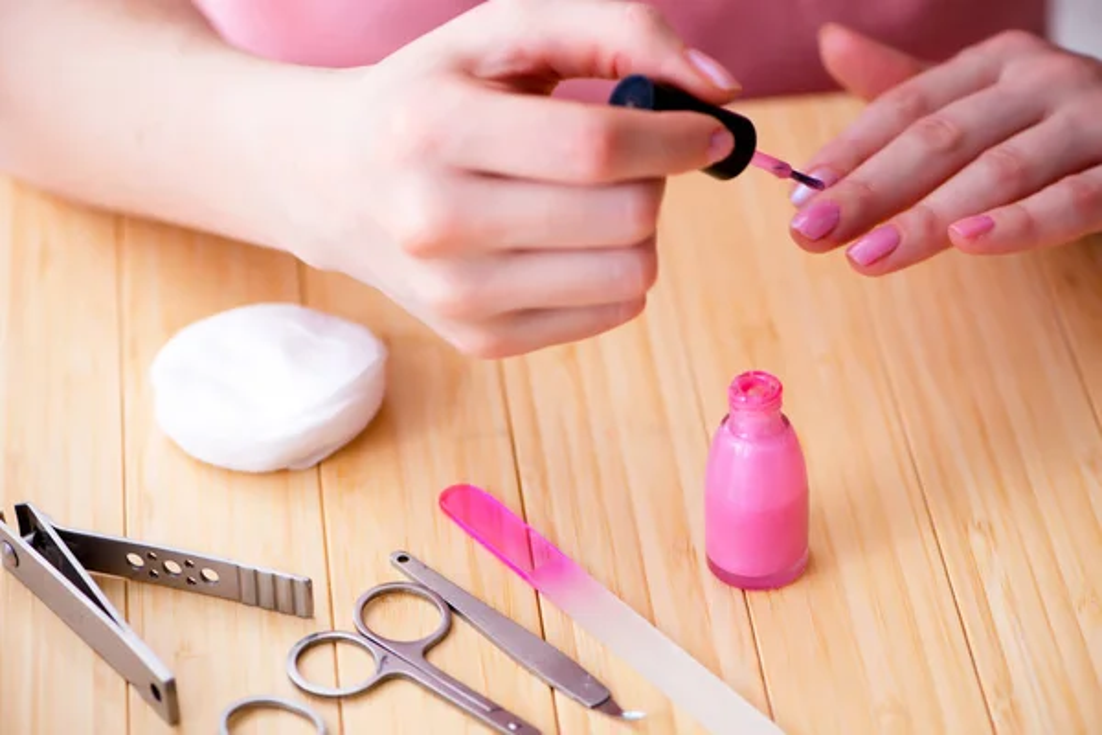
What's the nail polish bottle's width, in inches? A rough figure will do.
1 in
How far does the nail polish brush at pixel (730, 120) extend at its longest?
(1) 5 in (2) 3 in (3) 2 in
3
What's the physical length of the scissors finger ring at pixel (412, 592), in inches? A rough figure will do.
1 in
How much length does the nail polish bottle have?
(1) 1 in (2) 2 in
2
